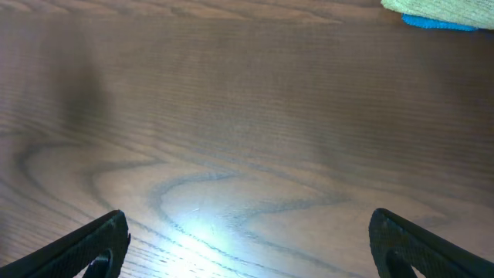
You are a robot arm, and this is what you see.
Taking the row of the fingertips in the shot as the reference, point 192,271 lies below it.
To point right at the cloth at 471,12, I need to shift 19.1 centimetres right and 8.0 centimetres up.
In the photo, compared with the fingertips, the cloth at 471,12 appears higher.
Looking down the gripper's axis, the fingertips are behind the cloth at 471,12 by 16.6 centimetres.
